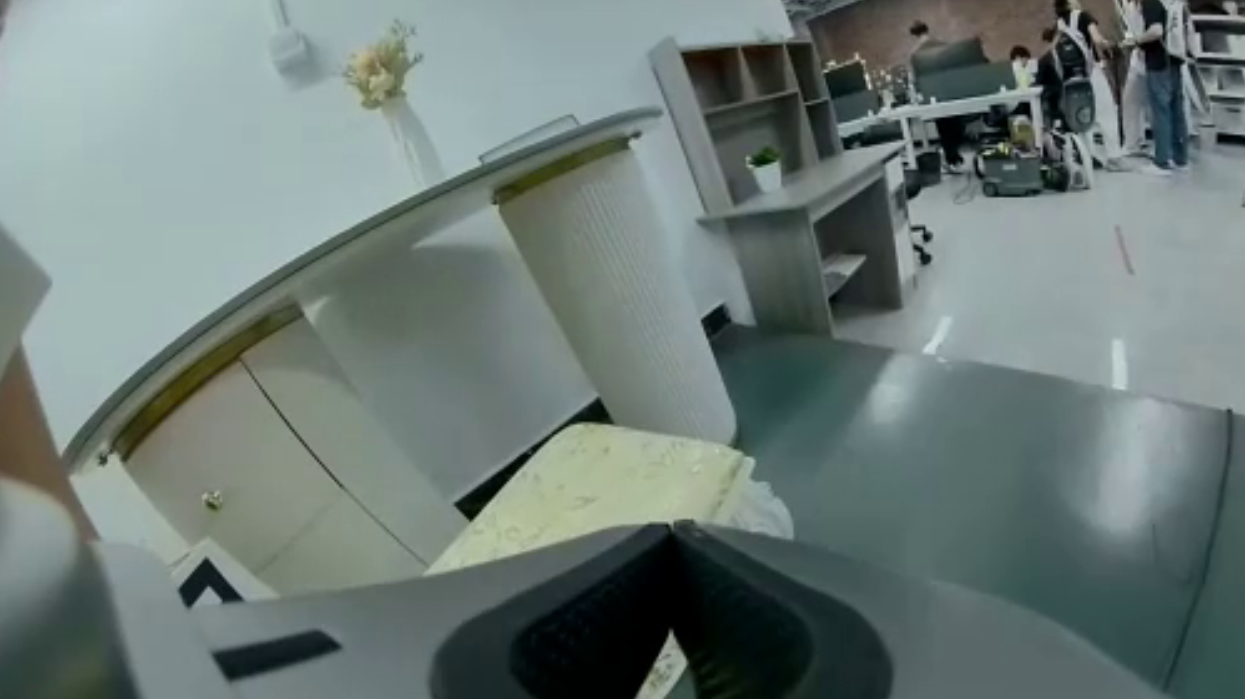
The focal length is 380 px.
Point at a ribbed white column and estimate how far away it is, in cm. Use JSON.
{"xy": [587, 230], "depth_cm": 61.1}
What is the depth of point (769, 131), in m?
1.50
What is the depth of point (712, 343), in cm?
141.0
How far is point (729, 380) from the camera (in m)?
1.17
